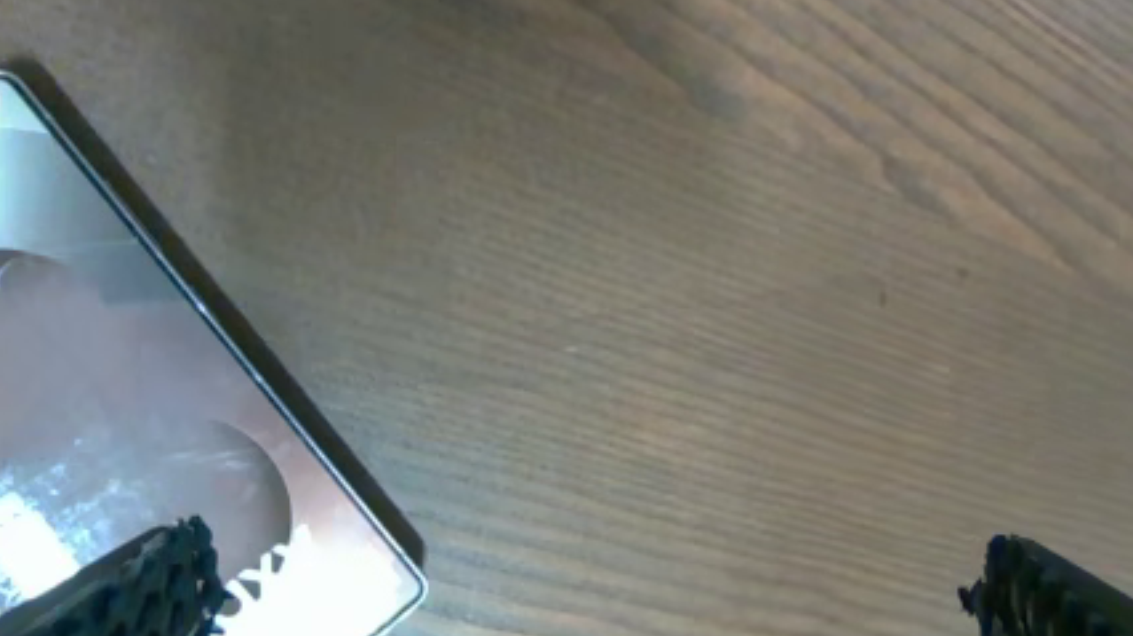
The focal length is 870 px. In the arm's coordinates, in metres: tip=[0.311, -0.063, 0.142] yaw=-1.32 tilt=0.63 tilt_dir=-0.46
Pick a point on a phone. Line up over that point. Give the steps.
Phone: pixel (9, 373)
Going straight down, the gripper lands at: (369, 405)
Error right in the picture ≈ -0.082 m
Error up in the picture ≈ 0.012 m
Picture right, in the arm's axes = (cos(yaw), sin(yaw)) = (cos(-1.32), sin(-1.32)) = (0.248, -0.969)
Picture up, in the arm's axes = (-sin(yaw), cos(yaw)) = (0.969, 0.248)
Move = error right * picture right + error up * picture up = -0.082 * (0.248, -0.969) + 0.012 * (0.969, 0.248) = (-0.009, 0.082) m
New position = tip + move = (0.311, -0.063) + (-0.009, 0.082) = (0.302, 0.019) m
Distance to move = sqrt((-0.009)^2 + 0.082^2) = 0.082 m
Already lined up (within 0.02 m)? 0.082 >= 0.02, so no
